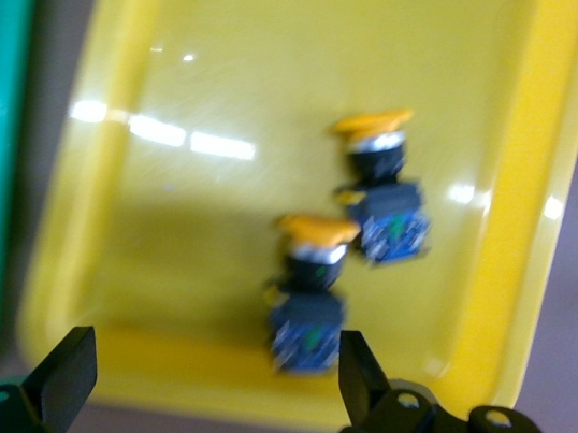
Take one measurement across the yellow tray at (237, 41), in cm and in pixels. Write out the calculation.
Real span ~ 26.7 cm
Edges: (67, 126), (565, 197)
Span in the image = sqrt((565 - 67)**2 + (197 - 126)**2) = 503 px
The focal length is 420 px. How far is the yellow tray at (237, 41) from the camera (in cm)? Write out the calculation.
Depth = focal length * real span / span in the image = 420 * 26.7 / 503 = 22.3 cm
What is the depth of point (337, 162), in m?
0.239
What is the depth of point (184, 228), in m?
0.223
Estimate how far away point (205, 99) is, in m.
0.223
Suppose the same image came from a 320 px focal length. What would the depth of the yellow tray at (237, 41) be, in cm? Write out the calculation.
Depth = focal length * real span / span in the image = 320 * 26.7 / 503 = 17.0 cm
